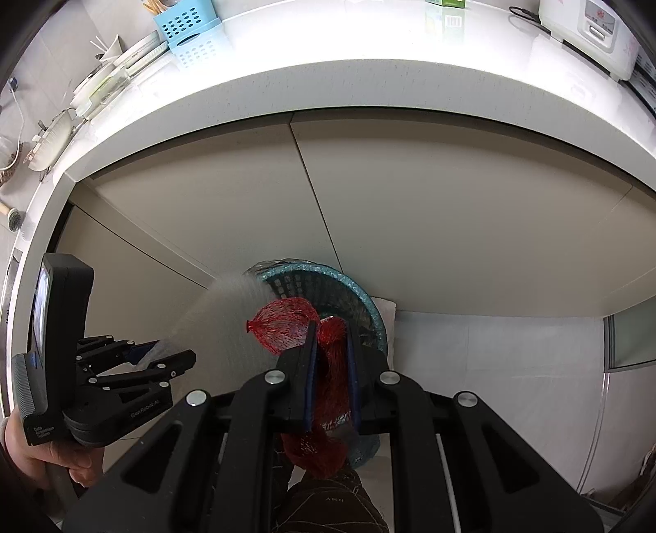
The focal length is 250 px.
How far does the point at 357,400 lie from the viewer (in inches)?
2.67

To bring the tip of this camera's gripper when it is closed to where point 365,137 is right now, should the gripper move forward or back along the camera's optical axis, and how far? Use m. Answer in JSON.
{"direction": "forward", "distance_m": 0.064}

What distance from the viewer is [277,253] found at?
1.533 feet

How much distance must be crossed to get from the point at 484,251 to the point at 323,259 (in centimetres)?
27.9

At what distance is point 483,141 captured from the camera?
164mm

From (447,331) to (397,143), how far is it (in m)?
0.79

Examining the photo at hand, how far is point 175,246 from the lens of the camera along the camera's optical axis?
52.0 centimetres

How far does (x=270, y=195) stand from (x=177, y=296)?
1.573 ft

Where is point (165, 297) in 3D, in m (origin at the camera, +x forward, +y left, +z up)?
(0.539, 0.433, -0.077)

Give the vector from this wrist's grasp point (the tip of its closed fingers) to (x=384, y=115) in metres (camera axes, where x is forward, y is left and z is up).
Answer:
(0.040, -0.038, 0.155)

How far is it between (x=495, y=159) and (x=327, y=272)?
0.973 ft

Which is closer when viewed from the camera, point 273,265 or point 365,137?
point 365,137

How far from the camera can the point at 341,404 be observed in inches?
3.90

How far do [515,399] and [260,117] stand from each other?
108.5cm

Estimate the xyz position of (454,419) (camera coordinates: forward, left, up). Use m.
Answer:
(0.058, -0.035, -0.044)

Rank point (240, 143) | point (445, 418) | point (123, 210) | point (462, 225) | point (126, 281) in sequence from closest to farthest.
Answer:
point (445, 418) < point (240, 143) < point (462, 225) < point (123, 210) < point (126, 281)

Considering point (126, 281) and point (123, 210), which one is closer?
point (123, 210)

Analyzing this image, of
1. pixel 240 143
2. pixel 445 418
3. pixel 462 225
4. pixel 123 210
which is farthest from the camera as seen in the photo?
pixel 123 210

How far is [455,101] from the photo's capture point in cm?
12.3

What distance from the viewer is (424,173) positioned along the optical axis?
0.717 feet

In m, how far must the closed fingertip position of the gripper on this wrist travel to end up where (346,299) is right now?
0.34

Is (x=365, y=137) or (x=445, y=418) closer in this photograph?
(x=445, y=418)

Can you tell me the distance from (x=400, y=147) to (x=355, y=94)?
74mm

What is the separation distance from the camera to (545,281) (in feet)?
1.24

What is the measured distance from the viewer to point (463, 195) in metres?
0.23

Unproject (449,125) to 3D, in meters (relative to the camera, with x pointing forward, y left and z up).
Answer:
(0.160, -0.090, 0.111)

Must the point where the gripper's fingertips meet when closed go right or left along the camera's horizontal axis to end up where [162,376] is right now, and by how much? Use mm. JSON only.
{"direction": "left", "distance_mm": 129}
